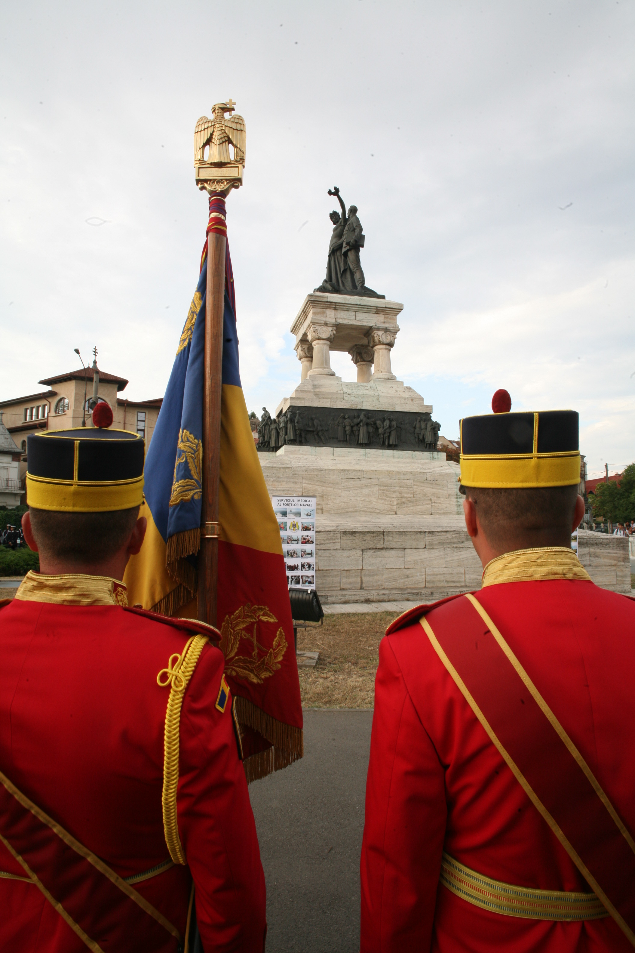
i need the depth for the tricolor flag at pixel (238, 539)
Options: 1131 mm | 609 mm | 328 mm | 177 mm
1131 mm
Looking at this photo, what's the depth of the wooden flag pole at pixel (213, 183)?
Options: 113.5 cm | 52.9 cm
113.5 cm
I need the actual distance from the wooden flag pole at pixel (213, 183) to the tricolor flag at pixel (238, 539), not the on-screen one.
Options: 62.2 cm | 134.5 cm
62.2 cm
